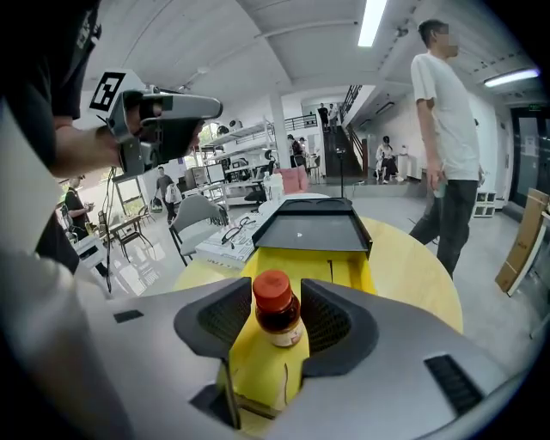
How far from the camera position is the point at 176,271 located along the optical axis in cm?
152.1

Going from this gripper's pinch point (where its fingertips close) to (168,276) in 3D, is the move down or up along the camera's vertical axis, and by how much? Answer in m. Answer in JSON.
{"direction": "down", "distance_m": 0.795}

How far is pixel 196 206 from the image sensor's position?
1.230m

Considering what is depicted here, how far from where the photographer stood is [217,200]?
3585mm

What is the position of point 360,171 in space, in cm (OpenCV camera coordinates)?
(317.4, -166.5, 422.3)

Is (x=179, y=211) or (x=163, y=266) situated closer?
(x=179, y=211)

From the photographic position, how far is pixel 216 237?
1.143 feet

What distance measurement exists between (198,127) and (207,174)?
11.091 feet

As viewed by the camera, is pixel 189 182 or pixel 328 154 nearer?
pixel 189 182

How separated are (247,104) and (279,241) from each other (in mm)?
3982

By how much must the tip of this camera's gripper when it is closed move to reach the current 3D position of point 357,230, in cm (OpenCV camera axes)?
(16.8, -2.5, 12.5)

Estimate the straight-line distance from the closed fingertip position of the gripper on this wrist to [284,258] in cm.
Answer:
14.4

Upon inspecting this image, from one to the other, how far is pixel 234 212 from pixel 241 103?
2961 mm

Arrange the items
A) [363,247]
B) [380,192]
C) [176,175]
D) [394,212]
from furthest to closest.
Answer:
[176,175]
[380,192]
[394,212]
[363,247]

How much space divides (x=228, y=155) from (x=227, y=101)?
5.197 feet

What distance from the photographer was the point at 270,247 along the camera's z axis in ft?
0.747

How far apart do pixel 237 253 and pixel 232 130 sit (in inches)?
139.84

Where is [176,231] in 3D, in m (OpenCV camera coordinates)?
(-0.892, 0.140, 1.020)

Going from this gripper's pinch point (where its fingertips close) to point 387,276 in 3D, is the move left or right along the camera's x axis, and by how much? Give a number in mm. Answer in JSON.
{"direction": "right", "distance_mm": 219}

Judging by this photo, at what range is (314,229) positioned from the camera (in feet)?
0.875

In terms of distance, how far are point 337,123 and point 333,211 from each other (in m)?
8.885

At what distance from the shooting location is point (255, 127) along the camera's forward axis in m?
2.538

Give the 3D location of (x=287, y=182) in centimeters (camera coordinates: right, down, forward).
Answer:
(24.7, -67.1, 255.5)

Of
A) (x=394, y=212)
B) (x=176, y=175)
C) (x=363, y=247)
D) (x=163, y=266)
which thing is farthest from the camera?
(x=176, y=175)

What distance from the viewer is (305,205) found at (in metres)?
0.369

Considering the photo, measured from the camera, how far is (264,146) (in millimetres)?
2804

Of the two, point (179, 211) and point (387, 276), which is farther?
point (179, 211)
